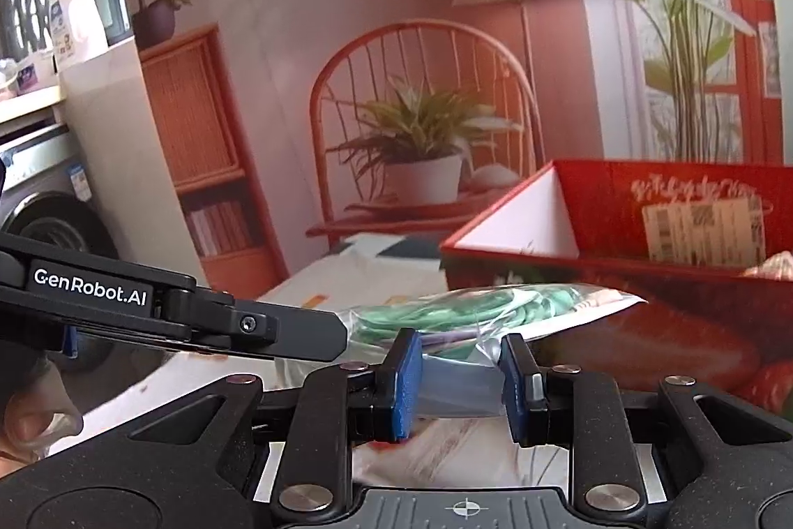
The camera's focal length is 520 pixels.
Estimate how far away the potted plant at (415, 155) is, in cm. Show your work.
Actual size ≈ 22.3 cm
Endpoints: (393, 193), (454, 90)
Size in pixels = √((454 - 393)² + (193 - 90)²) = 120 px
Depth = focal length × actual size / size in pixels = 520 × 22.3 / 120 = 96.6 cm
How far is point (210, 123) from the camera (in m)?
0.915
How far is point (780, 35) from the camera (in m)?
1.102
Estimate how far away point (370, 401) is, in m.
0.096
